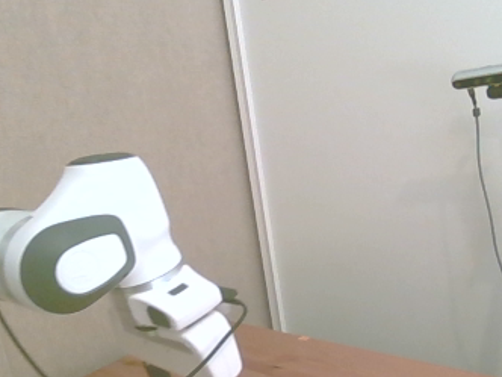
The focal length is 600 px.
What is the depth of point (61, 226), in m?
0.537
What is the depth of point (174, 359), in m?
0.666
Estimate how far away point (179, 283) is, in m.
0.631
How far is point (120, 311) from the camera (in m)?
0.641
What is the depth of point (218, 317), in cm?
62.4
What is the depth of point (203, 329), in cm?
61.0
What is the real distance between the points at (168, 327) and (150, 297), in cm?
3.7
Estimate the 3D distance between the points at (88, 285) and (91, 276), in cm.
0.9
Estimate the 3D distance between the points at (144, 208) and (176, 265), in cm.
7.5
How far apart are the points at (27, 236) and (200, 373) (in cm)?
22.4
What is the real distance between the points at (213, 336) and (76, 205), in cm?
18.7
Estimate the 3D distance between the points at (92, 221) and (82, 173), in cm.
5.4
